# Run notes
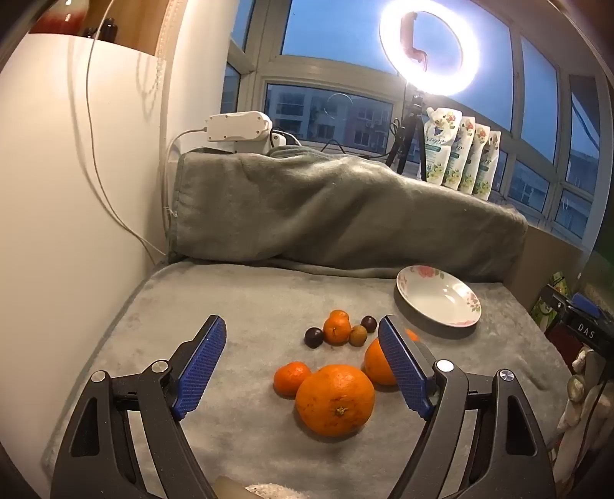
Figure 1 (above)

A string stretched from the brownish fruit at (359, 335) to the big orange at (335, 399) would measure 13.2 centimetres.
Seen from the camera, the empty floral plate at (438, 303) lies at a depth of 38.3 centimetres.
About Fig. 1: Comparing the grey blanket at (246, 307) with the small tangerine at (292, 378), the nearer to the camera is the small tangerine.
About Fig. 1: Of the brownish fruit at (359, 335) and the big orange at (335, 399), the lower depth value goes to the big orange.
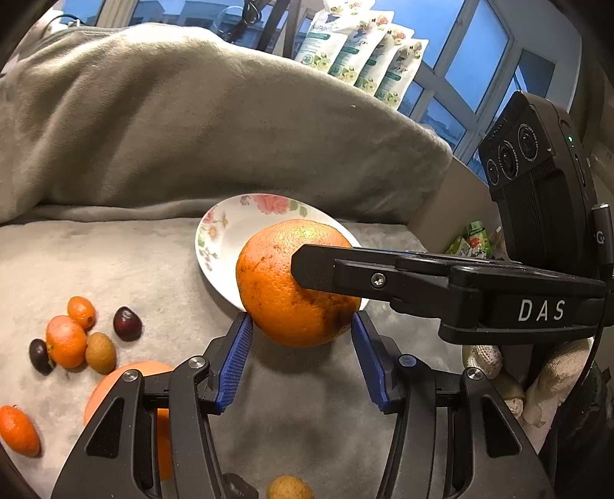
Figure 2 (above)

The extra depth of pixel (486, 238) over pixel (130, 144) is 41.5 centimetres.
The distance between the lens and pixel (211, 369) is 7.4 centimetres.
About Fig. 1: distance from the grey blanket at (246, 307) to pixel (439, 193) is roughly 39.8 centimetres
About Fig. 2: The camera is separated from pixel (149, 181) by 20.6 centimetres.
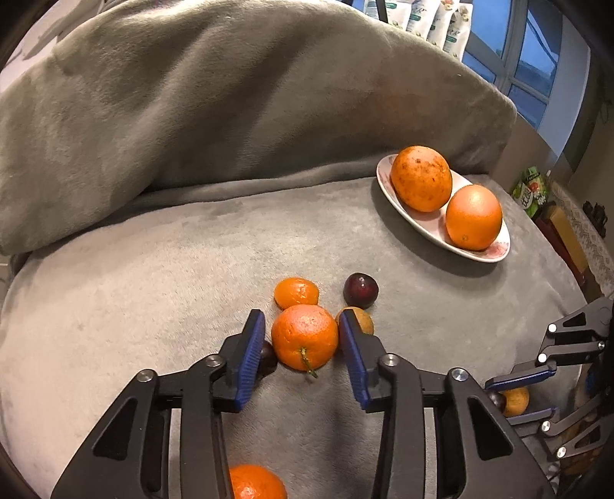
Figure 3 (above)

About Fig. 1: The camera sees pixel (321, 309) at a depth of 35.1 centimetres.
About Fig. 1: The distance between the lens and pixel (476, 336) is 30.9 centimetres.
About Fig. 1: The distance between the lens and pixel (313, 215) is 38.5 centimetres.
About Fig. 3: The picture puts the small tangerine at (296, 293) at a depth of 14.0 centimetres.
